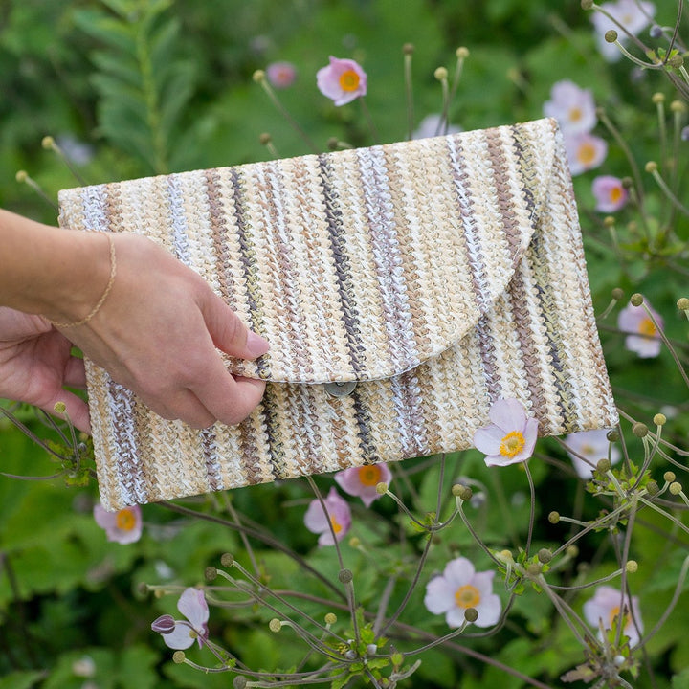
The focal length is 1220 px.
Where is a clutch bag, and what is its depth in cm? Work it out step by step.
Location: (366, 306)
Opposite edges: (90, 371), (580, 256)
Size in the image = sqrt((580 - 90)^2 + (371 - 256)^2) = 503 px
Actual size ≈ 30.4 cm
Depth = focal length * actual size / size in the image = 1220 * 30.4 / 503 = 73.7 cm
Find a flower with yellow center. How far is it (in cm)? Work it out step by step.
Location: (463, 594)
Opposite edges: (429, 582), (501, 609)
Size in the image = sqrt((501 - 429)^2 + (609 - 582)^2) = 77 px
Actual size ≈ 5.1 cm
Depth = focal length * actual size / size in the image = 1220 * 5.1 / 77 = 80.8 cm
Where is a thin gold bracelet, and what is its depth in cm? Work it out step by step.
Location: (103, 294)
Opposite edges: (77, 326), (114, 242)
Size in the image = sqrt((114 - 77)^2 + (326 - 242)^2) = 92 px
Actual size ≈ 4.9 cm
Depth = focal length * actual size / size in the image = 1220 * 4.9 / 92 = 65.0 cm
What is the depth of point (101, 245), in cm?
64.8
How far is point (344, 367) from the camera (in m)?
0.717
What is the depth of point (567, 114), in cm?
102.4
